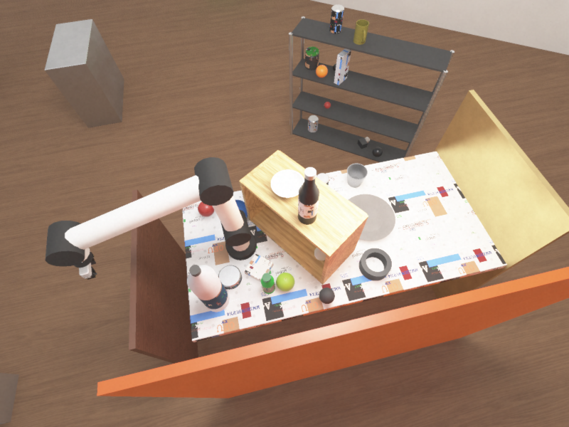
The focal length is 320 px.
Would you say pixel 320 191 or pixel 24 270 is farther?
pixel 24 270

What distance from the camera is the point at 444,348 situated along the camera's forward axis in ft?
5.345

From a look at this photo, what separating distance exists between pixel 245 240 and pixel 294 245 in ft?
0.723

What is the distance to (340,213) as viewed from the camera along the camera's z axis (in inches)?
39.96

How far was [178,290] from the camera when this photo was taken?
1.539 meters

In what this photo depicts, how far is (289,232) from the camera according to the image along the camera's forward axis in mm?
1275

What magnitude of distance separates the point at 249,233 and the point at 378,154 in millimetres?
1451

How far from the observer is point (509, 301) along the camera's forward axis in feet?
2.294

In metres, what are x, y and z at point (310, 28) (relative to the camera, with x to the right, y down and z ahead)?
(0.146, -1.039, 1.776)

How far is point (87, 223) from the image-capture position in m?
0.873

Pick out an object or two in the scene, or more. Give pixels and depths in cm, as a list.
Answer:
- box (258, 267): 118.8 cm
- can (230, 277): 116.3 cm
- bottle (208, 287): 93.4 cm

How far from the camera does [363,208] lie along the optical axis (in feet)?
4.370

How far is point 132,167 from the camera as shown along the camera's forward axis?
228.8 cm

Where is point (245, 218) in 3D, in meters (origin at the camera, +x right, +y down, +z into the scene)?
(-0.140, 0.016, 1.122)

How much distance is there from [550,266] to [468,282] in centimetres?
79.4

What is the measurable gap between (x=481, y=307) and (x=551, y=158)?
221.9 cm

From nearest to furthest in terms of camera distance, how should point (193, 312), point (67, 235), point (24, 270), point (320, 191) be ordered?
point (67, 235), point (320, 191), point (193, 312), point (24, 270)

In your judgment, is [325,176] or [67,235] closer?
[67,235]
